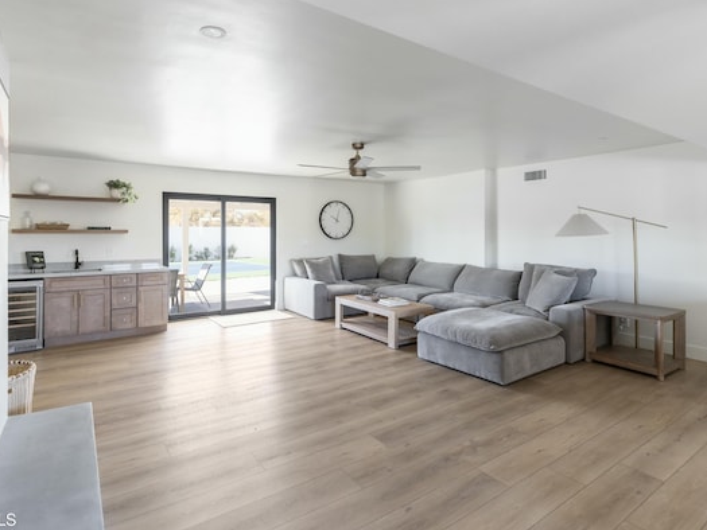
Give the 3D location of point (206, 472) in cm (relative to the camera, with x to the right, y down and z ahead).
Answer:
(-86, 122, 241)

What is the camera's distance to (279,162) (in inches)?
231

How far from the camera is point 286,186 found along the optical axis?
7414mm

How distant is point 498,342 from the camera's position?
3.76 m

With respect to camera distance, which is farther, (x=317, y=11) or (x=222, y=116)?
(x=222, y=116)

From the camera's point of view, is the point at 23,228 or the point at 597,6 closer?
the point at 597,6

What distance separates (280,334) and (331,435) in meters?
2.91

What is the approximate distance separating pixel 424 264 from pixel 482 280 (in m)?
1.36

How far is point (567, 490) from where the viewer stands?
2257 mm

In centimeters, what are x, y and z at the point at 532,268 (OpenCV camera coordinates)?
(242, 4, 555)

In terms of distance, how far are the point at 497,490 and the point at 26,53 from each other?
364cm

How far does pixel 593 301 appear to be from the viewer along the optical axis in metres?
4.69

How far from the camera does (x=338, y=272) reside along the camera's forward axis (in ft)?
25.3

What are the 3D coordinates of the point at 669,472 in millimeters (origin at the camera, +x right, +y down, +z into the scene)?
(1842, 1210, 2417)

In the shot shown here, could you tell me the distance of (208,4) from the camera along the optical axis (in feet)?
6.04

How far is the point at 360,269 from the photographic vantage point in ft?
25.9

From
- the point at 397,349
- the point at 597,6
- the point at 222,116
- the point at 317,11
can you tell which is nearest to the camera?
the point at 597,6

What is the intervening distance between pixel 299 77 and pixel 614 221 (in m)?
4.41

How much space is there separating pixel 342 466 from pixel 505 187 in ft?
17.2

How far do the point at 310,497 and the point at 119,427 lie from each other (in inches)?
64.4

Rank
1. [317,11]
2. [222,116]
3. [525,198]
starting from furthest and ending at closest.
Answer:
[525,198] → [222,116] → [317,11]

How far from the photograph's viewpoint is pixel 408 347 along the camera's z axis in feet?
16.6

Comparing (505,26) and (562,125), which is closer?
(505,26)
